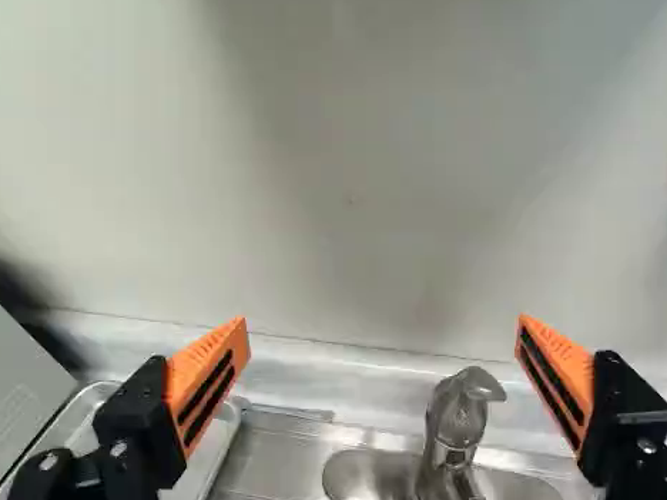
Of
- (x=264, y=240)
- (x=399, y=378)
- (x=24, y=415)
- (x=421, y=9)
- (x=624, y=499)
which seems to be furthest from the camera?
(x=24, y=415)

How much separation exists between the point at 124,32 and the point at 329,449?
0.448 meters

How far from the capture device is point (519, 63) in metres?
0.193

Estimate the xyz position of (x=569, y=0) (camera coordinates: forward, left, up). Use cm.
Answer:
(16.8, -12.9, 13.7)

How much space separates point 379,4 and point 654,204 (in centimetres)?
23.9

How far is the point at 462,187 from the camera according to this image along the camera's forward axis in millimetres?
254

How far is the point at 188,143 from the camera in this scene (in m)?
0.294

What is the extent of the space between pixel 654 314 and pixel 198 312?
0.495 m

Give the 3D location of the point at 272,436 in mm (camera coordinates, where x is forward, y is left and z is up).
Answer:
(441, 74, -234)

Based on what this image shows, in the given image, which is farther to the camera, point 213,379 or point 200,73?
point 200,73

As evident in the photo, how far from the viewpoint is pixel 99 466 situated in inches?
4.35

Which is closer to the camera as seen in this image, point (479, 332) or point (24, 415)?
point (479, 332)

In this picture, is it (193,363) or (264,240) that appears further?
(264,240)

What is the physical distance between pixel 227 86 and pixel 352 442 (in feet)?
1.321

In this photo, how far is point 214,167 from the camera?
0.302m

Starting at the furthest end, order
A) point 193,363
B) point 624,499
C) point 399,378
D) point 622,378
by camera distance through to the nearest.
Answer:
1. point 399,378
2. point 193,363
3. point 622,378
4. point 624,499

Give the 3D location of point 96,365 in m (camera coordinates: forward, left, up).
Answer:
(0.526, 0.330, -0.163)

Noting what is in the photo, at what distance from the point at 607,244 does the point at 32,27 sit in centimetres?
46.6

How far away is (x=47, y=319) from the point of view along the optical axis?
51.6 cm

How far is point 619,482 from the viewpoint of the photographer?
0.085m

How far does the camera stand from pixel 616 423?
0.097 meters

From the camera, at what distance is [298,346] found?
42.9 cm

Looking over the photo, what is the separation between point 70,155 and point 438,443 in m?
0.405
